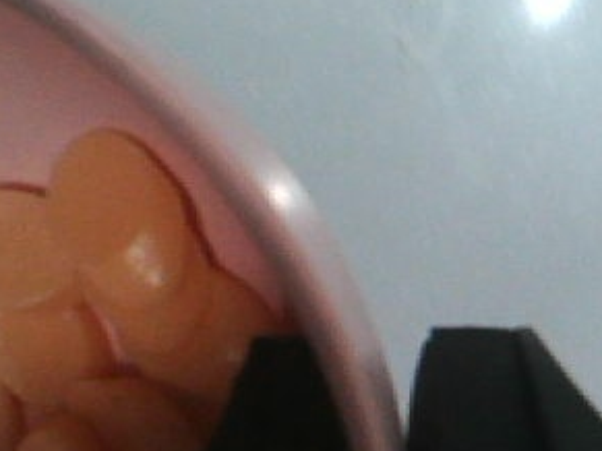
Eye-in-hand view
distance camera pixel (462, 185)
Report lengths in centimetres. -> Roughly 29.7 cm.
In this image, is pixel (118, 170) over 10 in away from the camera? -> No
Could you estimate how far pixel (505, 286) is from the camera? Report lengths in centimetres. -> Estimated at 28.8 cm.
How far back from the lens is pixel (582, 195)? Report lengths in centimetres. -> The camera is 29.0 cm from pixel (582, 195).
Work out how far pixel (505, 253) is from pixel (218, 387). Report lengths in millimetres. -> Straight line: 167 mm.
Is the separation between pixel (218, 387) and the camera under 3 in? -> No
